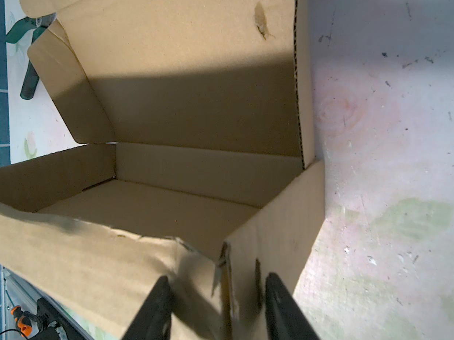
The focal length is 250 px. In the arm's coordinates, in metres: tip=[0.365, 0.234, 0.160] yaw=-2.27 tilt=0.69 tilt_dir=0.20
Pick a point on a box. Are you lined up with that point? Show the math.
Box: at (171, 56)
Spot straight below the gripper: (214, 284)
Gap right in the image ≈ -0.099 m
Gap up in the image ≈ 0.113 m
Image right, in the arm's axes = (cos(yaw), sin(yaw)) = (cos(-2.27), sin(-2.27)) = (-0.644, -0.765)
Image up, in the arm's axes = (-sin(yaw), cos(yaw)) = (0.765, -0.644)
Move = gap right * image right + gap up * image up = -0.099 * (-0.644, -0.765) + 0.113 * (0.765, -0.644) = (0.150, 0.003) m
Target = tip + move = (0.365, 0.234) + (0.150, 0.003) = (0.515, 0.237) m
Length of the move = sqrt(0.150^2 + 0.003^2) = 0.150 m
Lined up (within 0.02 m)? 0.150 >= 0.02, so no
